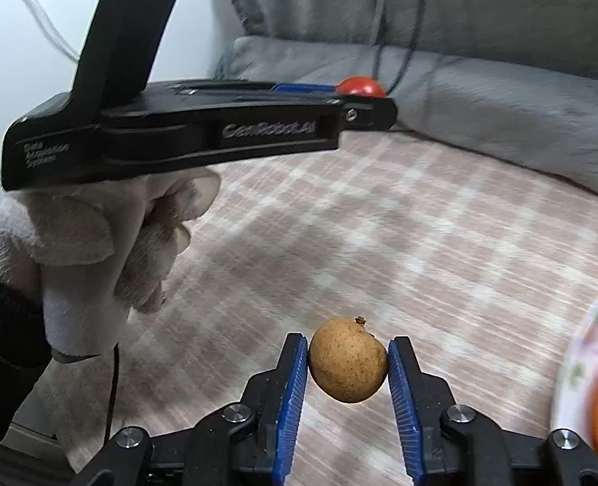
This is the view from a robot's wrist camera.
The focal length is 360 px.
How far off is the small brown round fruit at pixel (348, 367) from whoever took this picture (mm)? 103
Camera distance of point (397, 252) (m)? 0.233
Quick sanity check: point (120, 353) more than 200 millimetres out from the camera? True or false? true
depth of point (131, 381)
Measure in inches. 9.3
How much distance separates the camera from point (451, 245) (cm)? 22.3
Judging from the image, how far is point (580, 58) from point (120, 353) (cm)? 43.6
